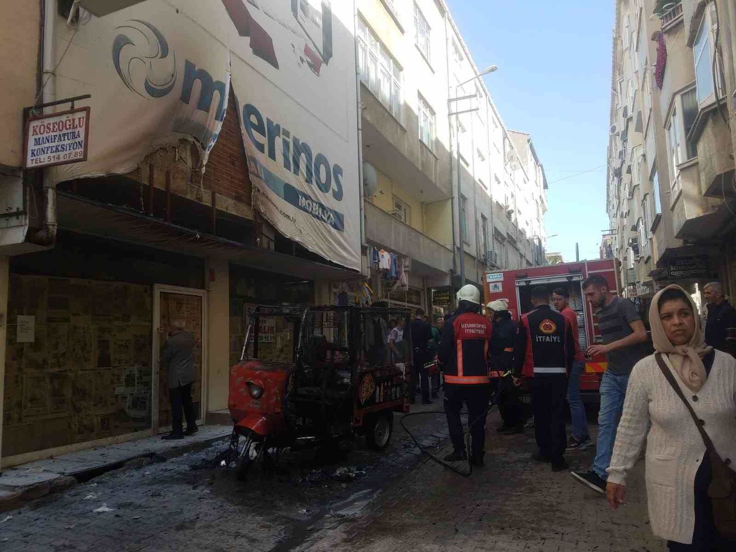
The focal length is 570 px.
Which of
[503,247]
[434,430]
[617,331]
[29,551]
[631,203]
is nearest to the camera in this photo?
[29,551]

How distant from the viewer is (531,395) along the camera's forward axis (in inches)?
239

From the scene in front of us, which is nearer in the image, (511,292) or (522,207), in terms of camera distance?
(511,292)

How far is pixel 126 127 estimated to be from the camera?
6.35 m

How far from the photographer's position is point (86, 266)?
24.0 ft

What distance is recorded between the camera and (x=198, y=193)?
788 centimetres

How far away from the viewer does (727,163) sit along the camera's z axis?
9.22 meters

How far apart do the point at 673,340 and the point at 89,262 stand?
691 cm

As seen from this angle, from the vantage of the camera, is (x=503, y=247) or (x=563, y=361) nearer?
(x=563, y=361)

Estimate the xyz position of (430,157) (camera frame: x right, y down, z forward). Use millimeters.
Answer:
(2254, -4253, 20438)

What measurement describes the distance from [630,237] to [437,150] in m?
13.7

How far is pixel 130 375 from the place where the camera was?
7945 mm

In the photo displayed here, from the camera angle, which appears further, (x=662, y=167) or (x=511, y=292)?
(x=662, y=167)

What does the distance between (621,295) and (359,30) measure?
1000 centimetres

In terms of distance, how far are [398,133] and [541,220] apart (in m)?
47.2

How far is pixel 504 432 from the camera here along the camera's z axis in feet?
27.2

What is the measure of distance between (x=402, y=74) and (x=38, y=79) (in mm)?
15036

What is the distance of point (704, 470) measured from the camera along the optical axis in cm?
234

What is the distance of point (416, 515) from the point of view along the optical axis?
468 centimetres

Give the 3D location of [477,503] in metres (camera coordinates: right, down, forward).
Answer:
(0.94, 1.97, 4.91)

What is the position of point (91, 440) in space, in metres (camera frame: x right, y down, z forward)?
(-3.51, 2.09, 7.23)

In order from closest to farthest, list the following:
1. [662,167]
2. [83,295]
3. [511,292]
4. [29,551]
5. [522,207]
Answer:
1. [29,551]
2. [83,295]
3. [511,292]
4. [662,167]
5. [522,207]

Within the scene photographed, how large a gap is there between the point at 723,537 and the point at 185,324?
25.8ft
